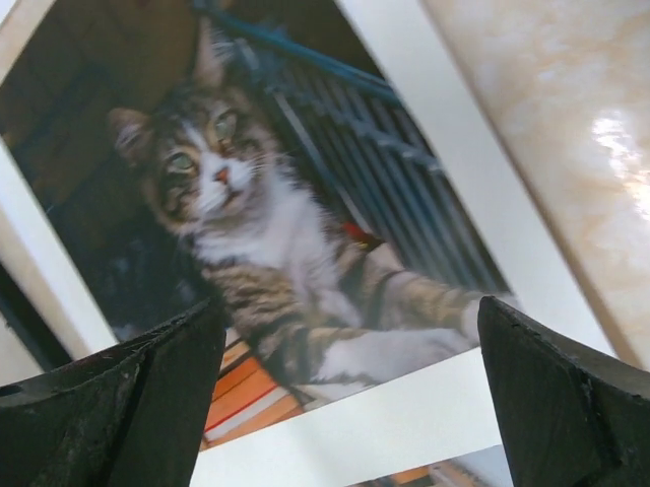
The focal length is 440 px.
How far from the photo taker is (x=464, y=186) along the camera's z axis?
193 millimetres

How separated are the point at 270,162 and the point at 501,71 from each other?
120mm

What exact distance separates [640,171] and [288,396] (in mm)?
213

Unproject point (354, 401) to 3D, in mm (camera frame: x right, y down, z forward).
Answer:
(17, 88, 243)

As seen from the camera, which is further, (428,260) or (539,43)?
(428,260)

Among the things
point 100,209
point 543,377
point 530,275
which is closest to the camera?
point 543,377

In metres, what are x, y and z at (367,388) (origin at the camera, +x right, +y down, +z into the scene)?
(0.023, 0.079, 0.238)

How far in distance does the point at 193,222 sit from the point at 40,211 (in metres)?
0.14

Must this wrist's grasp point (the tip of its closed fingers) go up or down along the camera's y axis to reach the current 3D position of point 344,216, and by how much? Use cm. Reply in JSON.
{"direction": "up", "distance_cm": 3.5}

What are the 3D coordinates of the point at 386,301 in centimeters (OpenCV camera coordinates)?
(3.2, 3.0, 22.2)

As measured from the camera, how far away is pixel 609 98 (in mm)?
162

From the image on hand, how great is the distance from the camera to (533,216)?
0.18 meters

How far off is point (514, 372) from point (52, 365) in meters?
0.35

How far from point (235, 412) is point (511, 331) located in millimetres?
219

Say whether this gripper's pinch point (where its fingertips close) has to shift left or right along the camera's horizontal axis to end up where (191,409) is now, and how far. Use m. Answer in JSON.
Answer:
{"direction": "left", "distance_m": 0.045}

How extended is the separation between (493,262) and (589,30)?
0.329 ft

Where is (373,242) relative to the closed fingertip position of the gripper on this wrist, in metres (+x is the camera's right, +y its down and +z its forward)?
(0.015, -0.022, 0.069)

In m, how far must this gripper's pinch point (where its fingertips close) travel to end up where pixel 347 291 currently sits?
0.08

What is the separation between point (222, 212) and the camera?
0.835 ft

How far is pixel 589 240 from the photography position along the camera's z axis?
17.5 centimetres

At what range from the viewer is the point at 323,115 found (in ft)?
0.71

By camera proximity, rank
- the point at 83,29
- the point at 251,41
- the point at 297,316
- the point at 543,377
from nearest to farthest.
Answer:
1. the point at 543,377
2. the point at 251,41
3. the point at 297,316
4. the point at 83,29

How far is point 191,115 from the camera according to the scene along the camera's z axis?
0.25 m

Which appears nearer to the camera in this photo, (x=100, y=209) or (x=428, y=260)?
(x=428, y=260)

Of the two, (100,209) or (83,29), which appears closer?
(83,29)

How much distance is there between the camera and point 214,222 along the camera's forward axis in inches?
10.16

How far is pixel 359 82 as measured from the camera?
0.20m
